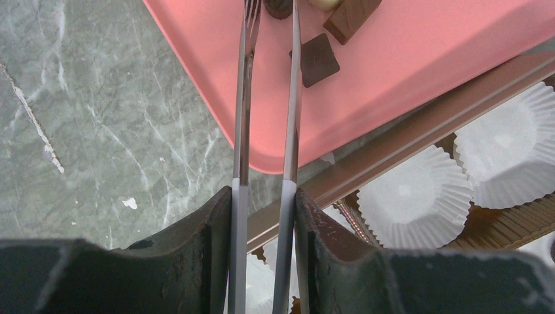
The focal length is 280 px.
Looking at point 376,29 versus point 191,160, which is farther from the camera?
point 191,160

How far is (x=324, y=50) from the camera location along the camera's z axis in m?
0.187

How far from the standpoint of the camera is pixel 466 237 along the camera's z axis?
207 millimetres

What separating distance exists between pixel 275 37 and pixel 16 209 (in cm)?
28.4

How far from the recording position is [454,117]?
0.538ft

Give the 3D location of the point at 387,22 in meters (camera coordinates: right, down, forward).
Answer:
(0.077, -0.095, 0.195)

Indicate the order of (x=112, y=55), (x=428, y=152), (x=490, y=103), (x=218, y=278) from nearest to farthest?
(x=218, y=278), (x=490, y=103), (x=428, y=152), (x=112, y=55)

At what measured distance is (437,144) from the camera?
195 mm

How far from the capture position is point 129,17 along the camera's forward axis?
0.209 meters

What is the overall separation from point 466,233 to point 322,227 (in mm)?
177

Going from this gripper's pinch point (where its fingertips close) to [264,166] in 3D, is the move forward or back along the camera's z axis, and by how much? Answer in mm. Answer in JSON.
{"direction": "forward", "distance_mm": 74}

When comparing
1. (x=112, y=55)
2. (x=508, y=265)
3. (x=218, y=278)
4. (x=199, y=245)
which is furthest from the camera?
(x=112, y=55)

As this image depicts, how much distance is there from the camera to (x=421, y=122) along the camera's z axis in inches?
7.39

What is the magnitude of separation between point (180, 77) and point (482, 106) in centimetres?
20.3

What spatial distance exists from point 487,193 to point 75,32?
33.9 cm

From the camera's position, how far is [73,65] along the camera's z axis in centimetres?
22.2

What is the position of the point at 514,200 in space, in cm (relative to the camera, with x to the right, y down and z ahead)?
(17.4, 3.0, 20.4)

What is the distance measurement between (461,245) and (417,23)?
16.1 cm

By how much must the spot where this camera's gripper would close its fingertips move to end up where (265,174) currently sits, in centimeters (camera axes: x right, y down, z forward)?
(-0.3, -0.5, 8.5)

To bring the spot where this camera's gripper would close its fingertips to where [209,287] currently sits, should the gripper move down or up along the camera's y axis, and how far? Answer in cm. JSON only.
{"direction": "down", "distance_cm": 2.2}

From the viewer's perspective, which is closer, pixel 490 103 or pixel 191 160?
pixel 490 103

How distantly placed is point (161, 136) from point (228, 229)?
0.477 ft

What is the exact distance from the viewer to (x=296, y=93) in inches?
5.42

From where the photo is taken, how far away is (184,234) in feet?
0.279

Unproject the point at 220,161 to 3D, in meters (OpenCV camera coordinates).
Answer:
(-0.046, 0.002, 0.234)

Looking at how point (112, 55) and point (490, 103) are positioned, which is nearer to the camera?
point (490, 103)

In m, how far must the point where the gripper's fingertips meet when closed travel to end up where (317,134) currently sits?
0.088
